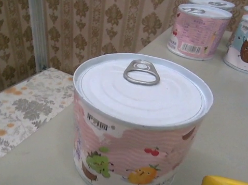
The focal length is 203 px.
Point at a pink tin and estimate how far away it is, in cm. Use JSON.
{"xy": [140, 127], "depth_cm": 8.5}
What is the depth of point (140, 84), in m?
0.112
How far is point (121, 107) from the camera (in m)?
0.094
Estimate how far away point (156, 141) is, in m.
0.089
